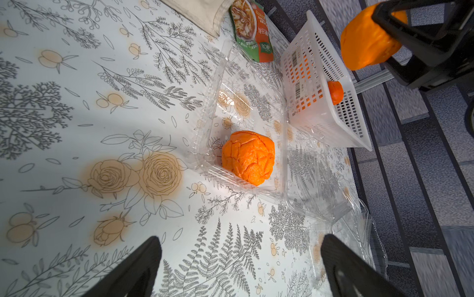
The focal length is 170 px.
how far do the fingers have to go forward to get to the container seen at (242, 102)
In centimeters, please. The container seen at (242, 102): 23.0 cm.
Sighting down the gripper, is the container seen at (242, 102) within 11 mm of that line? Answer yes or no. no
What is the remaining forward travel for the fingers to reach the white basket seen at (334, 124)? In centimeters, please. Approximately 23.5 cm.
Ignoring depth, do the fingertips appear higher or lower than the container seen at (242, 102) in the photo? In the photo, the fingertips appear lower than the container seen at (242, 102).
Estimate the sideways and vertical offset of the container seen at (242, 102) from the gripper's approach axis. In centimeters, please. Go 0.6 cm right and 2.2 cm up.
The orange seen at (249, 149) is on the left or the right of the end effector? Pretty sure it's right.
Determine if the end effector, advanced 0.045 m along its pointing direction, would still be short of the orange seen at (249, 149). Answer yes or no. yes
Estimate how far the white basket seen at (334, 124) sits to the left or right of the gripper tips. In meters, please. It's 0.179 m right.
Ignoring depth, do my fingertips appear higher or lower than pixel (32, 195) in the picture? In the picture, the fingertips appear lower than pixel (32, 195).
